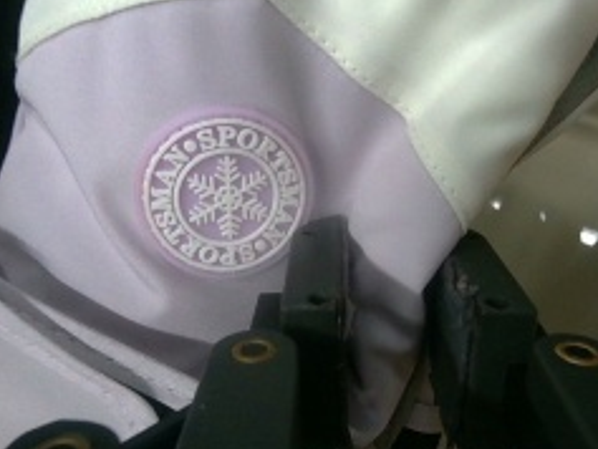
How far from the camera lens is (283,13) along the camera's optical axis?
8.0 cm

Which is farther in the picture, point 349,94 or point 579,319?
point 579,319

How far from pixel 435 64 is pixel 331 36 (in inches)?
0.62

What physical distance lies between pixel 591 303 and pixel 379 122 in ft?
0.514

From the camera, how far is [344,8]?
80 millimetres

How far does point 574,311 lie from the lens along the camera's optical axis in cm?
19.9

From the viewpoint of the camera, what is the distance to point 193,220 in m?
0.088

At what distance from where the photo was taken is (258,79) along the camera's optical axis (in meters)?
0.082

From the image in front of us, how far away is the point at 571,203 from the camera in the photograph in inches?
8.51

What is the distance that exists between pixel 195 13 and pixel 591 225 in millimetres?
185

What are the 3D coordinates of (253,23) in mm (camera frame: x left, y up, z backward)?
(6, 29, -80)

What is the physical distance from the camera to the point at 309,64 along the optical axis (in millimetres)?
82

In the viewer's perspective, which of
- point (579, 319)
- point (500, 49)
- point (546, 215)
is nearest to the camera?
point (500, 49)

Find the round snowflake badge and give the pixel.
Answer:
[225,195]

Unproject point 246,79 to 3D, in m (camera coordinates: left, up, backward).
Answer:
(0.008, 0.021, -0.082)

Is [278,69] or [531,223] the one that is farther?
[531,223]

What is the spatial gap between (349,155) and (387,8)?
0.022m

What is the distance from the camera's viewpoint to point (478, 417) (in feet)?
0.246
